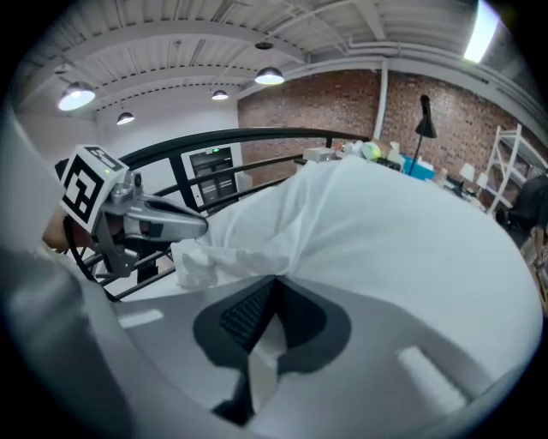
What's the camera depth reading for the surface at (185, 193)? approx. 0.60 meters
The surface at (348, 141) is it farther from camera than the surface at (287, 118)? no
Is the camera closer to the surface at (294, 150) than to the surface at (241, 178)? yes
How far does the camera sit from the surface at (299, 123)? approx. 3.02 meters
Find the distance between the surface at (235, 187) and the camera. approx. 6.78 meters
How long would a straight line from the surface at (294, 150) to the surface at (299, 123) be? approx. 0.79 meters
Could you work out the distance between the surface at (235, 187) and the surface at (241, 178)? approx. 0.72 meters
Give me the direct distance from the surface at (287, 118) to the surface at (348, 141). approx. 1.93 meters
